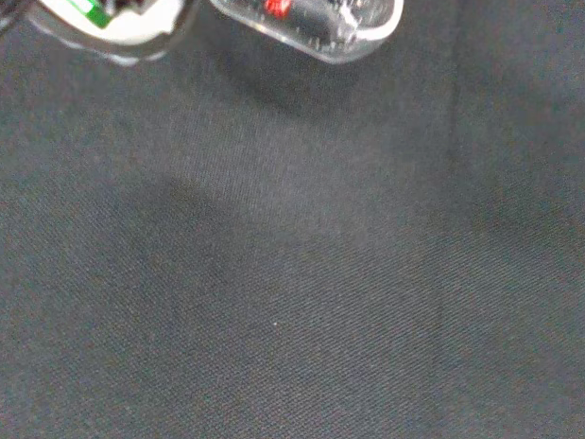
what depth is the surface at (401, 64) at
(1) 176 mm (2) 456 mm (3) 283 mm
1
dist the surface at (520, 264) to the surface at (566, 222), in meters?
0.023 m
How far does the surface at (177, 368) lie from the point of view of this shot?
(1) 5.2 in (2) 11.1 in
1
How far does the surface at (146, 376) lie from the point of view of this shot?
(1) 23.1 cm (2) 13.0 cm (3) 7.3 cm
2
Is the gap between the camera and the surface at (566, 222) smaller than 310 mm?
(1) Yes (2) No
1
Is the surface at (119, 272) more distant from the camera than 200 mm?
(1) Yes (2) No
2
